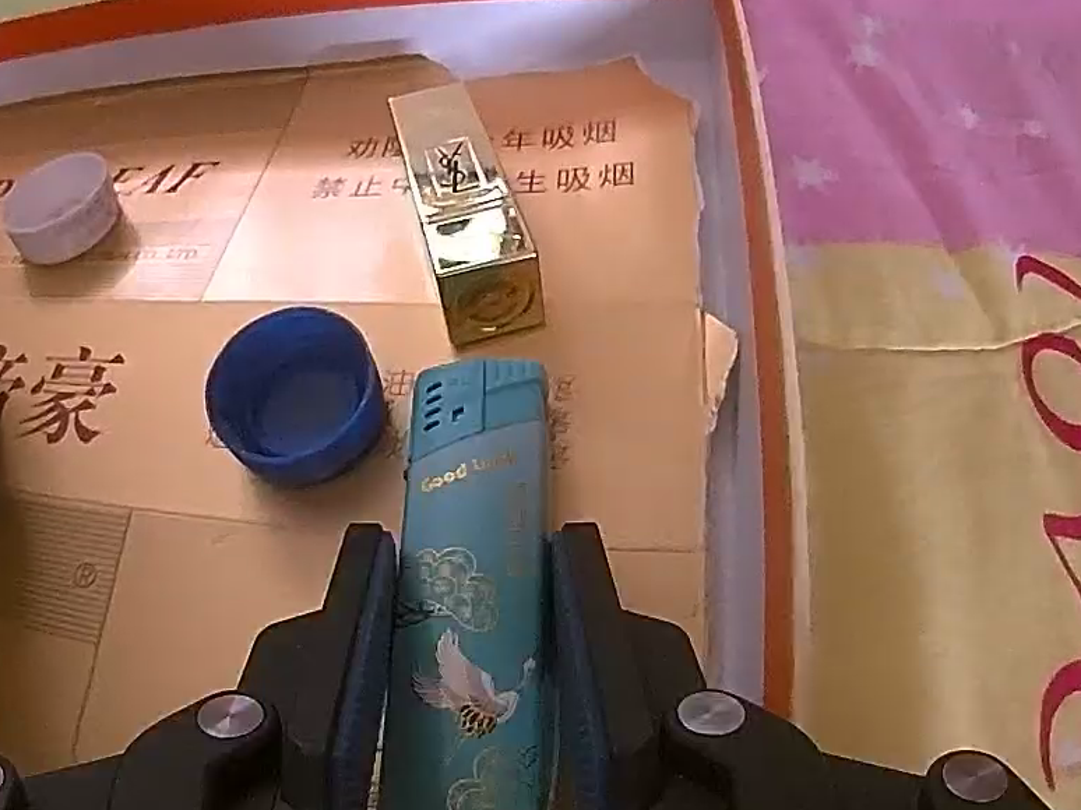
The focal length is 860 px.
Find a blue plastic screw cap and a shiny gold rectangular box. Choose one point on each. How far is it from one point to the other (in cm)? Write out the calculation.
Blue plastic screw cap: at (293, 394), depth ~ 15.0 cm
Shiny gold rectangular box: at (475, 238), depth ~ 15.1 cm
Gap across the image ~ 4.2 cm
Depth gap = 15.1 - 15.0 = 0.1 cm
Straight-line distance = sqrt(gap across the image**2 + depth gap**2) = sqrt(4.2**2 + 0.1**2) = 4.2 cm
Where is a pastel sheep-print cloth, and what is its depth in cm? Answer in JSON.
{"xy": [1055, 154], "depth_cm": 17.9}
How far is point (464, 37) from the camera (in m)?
0.21
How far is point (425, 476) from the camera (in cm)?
12.9
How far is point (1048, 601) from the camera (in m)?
0.12
